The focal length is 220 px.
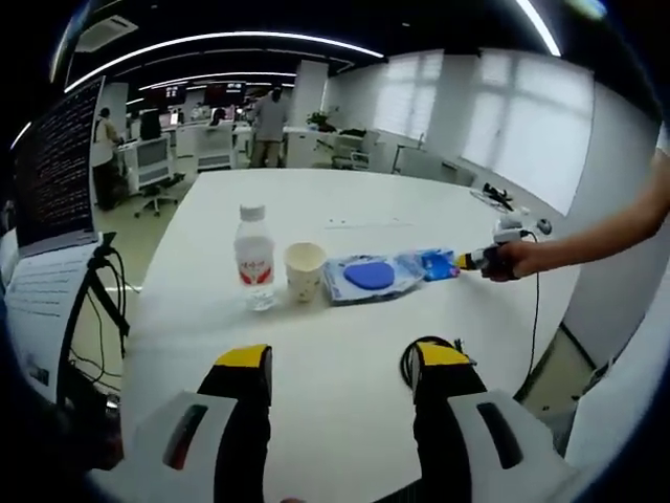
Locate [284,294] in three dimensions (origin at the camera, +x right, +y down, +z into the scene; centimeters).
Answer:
(-10.3, 7.9, 38.2)

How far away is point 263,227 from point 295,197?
0.502 metres

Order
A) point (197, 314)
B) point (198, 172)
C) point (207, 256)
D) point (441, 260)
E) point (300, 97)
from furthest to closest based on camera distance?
point (300, 97), point (198, 172), point (441, 260), point (207, 256), point (197, 314)

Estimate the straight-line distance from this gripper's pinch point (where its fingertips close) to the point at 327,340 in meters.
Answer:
0.216

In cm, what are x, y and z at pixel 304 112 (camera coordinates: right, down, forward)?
(-96.8, -349.9, 481.6)

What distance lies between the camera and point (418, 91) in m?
2.962

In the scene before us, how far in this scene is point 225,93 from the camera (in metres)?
2.160

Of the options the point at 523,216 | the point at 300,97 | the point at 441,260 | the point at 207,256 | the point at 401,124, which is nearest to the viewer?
the point at 207,256

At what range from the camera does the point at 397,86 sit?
3366 millimetres

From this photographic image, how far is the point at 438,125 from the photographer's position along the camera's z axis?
9.213ft

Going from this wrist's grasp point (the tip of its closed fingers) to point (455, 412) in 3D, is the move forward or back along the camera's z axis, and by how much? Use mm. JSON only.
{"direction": "back", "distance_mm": 75}

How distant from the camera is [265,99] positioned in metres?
2.049

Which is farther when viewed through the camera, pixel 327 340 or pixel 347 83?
pixel 347 83

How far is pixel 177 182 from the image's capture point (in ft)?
8.615

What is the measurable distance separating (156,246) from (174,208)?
82.6cm

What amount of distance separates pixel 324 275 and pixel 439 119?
3.463 meters

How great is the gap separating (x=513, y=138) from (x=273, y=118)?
9.530 ft

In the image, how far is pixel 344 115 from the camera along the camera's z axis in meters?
5.137

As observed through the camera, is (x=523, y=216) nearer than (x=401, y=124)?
Yes

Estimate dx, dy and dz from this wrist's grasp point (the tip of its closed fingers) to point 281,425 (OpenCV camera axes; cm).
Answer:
(-7.2, 16.2, 7.6)

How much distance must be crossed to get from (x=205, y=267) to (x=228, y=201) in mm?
334

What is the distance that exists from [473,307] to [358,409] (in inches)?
13.40

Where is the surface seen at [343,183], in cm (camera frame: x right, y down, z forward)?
(0.7, -29.4, 95.2)

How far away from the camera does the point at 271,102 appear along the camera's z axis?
2.093m

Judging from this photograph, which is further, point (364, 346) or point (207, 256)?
point (207, 256)

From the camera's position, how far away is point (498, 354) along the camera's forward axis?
318mm

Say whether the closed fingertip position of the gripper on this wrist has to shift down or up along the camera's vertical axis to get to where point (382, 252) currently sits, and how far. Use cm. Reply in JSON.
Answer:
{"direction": "up", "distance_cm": 4.7}
